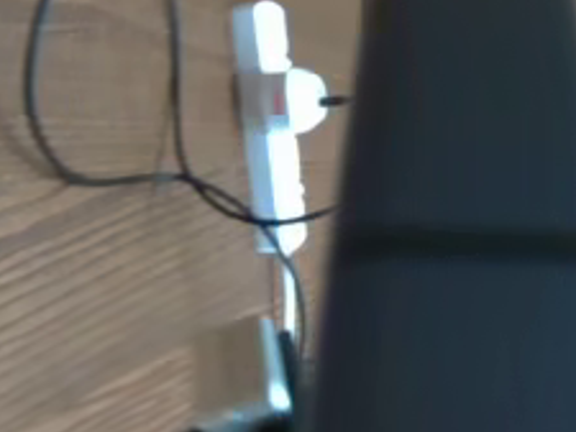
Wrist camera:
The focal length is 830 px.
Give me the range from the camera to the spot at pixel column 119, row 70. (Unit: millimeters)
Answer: It's 530 mm away.
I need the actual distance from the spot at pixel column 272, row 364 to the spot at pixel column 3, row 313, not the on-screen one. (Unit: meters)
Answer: Estimated: 0.236 m.
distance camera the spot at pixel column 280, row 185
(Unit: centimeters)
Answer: Its depth is about 70.7 cm.
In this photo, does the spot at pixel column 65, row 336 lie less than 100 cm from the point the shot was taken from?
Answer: yes
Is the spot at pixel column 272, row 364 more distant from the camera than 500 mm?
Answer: no
